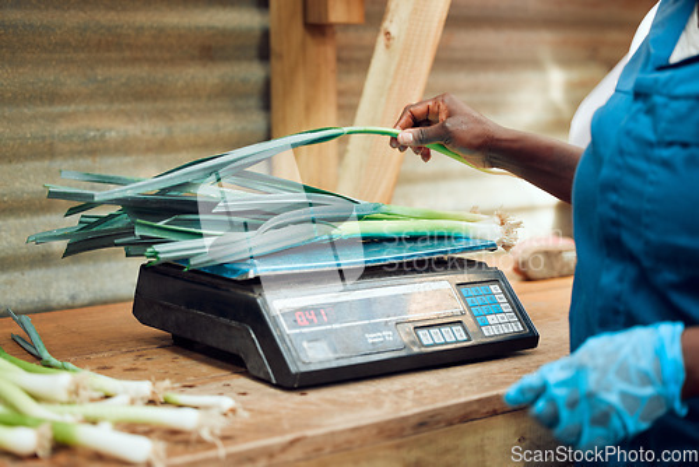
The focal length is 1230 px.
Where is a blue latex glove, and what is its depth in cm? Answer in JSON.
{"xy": [608, 386], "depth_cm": 95.2}
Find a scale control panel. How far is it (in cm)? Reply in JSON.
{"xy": [397, 318], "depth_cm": 115.7}
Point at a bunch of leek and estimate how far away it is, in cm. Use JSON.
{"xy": [246, 211], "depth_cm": 120.2}
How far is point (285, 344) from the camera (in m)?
1.090
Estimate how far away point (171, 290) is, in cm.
121.2
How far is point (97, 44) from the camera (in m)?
1.536
